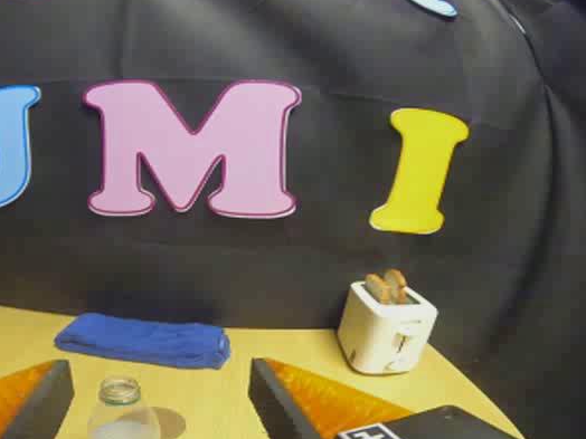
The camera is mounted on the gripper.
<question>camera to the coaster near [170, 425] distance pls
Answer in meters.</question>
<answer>0.365 meters.</answer>
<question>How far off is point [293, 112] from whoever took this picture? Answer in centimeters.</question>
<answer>57.8 centimeters.</answer>
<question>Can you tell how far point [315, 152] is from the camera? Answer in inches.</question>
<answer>23.7 inches.</answer>
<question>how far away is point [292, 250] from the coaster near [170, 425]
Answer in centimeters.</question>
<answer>38.5 centimeters.</answer>
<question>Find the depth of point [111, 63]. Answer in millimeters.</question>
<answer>492 millimeters.</answer>
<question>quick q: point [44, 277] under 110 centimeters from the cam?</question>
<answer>Yes.</answer>
